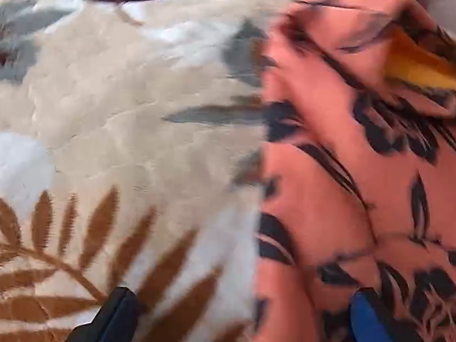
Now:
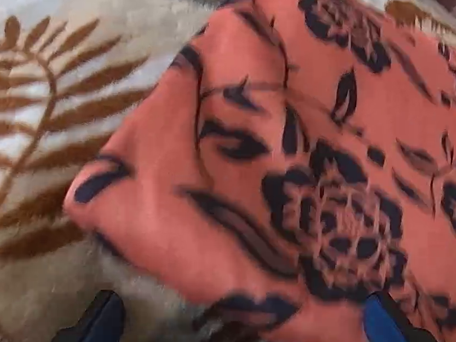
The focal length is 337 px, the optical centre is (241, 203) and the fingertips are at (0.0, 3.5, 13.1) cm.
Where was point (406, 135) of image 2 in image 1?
out of view
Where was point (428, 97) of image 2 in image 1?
out of view
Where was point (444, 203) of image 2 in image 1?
out of view
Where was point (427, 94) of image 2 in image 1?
out of view
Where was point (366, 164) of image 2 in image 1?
[451, 272]
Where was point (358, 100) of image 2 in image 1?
[429, 206]
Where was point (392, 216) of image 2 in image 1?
out of view
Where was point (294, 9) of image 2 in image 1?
[351, 123]
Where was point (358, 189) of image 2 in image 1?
[453, 302]
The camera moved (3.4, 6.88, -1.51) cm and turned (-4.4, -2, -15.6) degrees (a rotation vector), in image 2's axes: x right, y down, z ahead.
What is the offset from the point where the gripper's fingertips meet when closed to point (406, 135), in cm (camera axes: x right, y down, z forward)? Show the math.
In image 1: out of view, so can't triangulate
Depth ≈ 16.8 cm
Right of the camera ≈ 9.1 cm
Down from the camera ≈ -3.7 cm
Offset = (right, down, depth) − fingertips = (9.1, -3.7, 16.8) − (0.0, 3.5, 13.1) = (9.1, -7.2, 3.7) cm
Would closing now pinch that exact spot? no
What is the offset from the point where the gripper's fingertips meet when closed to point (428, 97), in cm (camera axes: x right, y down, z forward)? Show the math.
In image 1: out of view, so can't triangulate
Depth ≈ 18.3 cm
Right of the camera ≈ 11.9 cm
Down from the camera ≈ -6.7 cm
Offset = (right, down, depth) − fingertips = (11.9, -6.7, 18.3) − (0.0, 3.5, 13.1) = (11.9, -10.2, 5.2) cm
Would closing now pinch that exact spot? no
